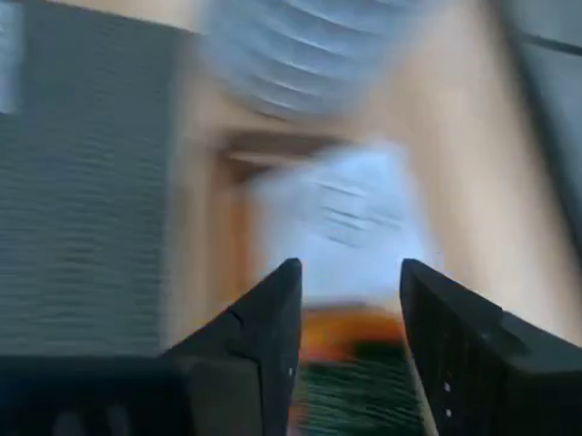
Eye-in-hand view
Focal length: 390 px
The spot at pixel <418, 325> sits 9.0 centimeters from the camera.
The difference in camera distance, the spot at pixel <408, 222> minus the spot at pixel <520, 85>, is -18.3 centimeters.
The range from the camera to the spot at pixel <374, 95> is 29.9 centimeters.
